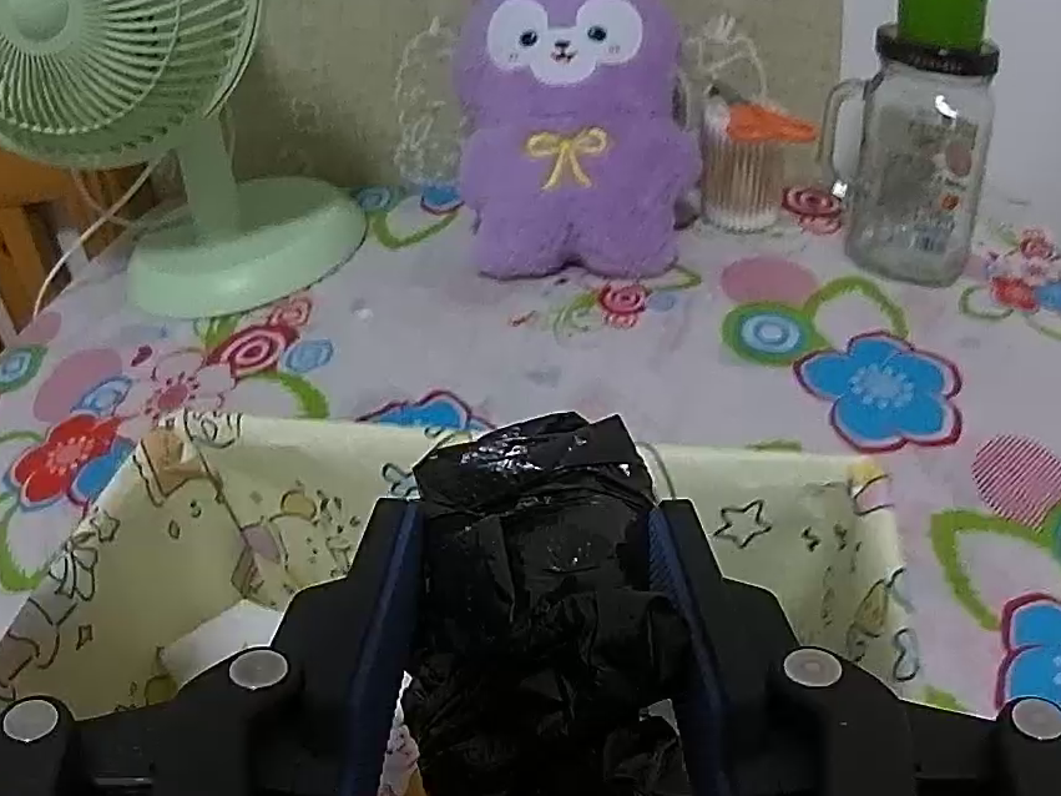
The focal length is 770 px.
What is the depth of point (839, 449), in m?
0.304
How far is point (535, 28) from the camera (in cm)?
41.9
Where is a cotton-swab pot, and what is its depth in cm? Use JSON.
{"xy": [743, 185], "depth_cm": 45.6}
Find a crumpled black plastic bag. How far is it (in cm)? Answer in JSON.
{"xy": [562, 673], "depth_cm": 9.7}
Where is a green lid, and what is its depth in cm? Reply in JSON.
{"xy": [943, 0], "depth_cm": 32.7}
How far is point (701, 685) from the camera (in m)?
0.078
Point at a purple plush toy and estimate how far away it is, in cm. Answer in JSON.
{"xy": [569, 110], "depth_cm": 40.7}
